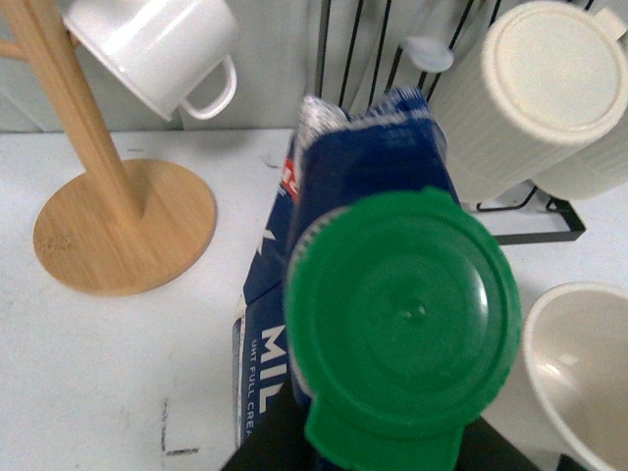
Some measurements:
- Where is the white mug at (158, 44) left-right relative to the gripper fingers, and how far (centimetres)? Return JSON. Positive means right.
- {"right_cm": -8.4}
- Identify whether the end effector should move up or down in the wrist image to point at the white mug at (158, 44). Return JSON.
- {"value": "up"}
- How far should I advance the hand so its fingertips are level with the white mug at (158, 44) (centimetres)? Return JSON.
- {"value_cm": 13.5}
